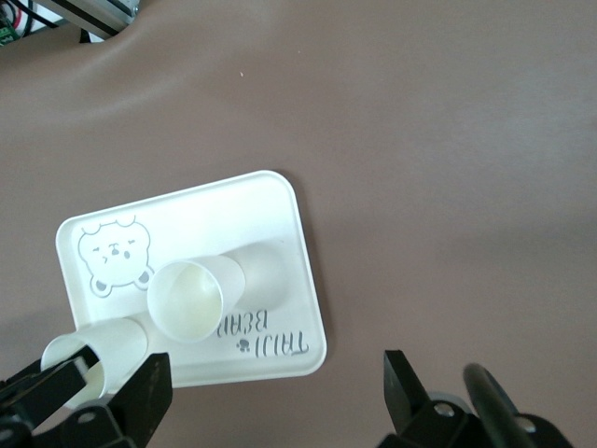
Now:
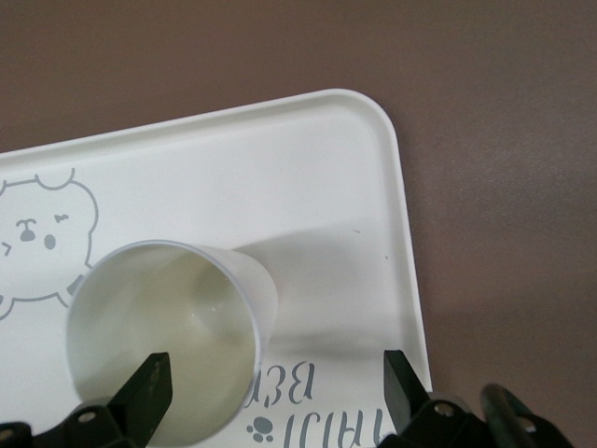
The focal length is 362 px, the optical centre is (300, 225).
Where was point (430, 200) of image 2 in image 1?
[318, 223]
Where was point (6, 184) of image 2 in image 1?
[100, 225]
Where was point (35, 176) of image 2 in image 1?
[115, 220]
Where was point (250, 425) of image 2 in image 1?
[238, 343]
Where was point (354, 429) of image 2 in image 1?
[289, 343]
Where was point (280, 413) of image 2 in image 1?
[252, 337]
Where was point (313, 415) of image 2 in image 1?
[268, 336]
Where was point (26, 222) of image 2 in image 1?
[113, 245]
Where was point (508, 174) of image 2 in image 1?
[356, 207]
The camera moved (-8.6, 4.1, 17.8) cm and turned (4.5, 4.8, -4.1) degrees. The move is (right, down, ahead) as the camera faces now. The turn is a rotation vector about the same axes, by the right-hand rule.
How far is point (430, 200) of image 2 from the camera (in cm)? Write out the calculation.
In image 1: (318, 223)
Lens distortion: small
Without the rotation = (318, 223) rotated by (-4.5, -4.8, 4.1) degrees = (287, 252)
Disparity in x = 287 − 430 = -143 px
Pixels from centre = 287 − 300 = -13 px
Depth = (focal length × move right − pixels from centre × move ahead) ÷ disparity = (362 × (-8.6) − (-13) × 17.8) ÷ (-143) = (-3113.2 − (-231.4)) ÷ (-143) = -2881.8 ÷ (-143) = 20.2 cm
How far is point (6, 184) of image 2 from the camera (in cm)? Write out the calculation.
In image 1: (100, 225)
Lens distortion: small
Without the rotation = (100, 225) rotated by (-4.5, -4.8, 4.1) degrees = (58, 238)
Disparity in y = 238 − 184 = 54 px
Pixels from centre = 238 − 225 = 13 px
Depth = (focal length × move down − pixels from centre × move ahead) ÷ disparity = (362 × 4.1 − 13 × 17.8) ÷ 54 = (1484.2 − 231.4) ÷ 54 = 1252.8 ÷ 54 = 23.2 cm
